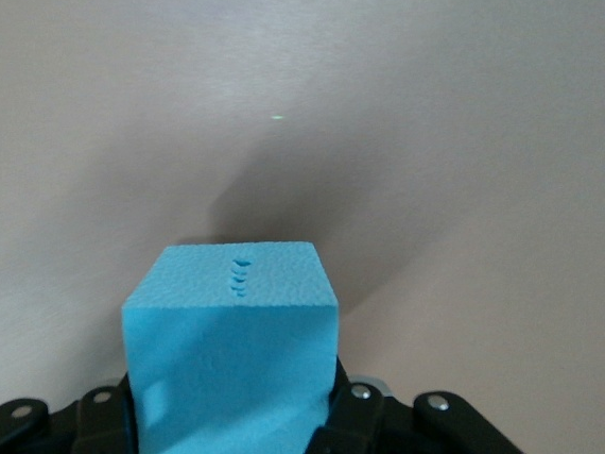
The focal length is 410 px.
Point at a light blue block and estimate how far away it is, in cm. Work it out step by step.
Pixel: (230, 325)
Opposite edges: (125, 348), (336, 348)
Size in the image = 336 − 125 = 211 px
Actual size ≈ 5.8 cm
Depth = focal length × actual size / size in the image = 410 × 5.8 / 211 = 11.3 cm
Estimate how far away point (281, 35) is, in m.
0.176
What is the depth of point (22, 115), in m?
0.177
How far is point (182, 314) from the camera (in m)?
0.111
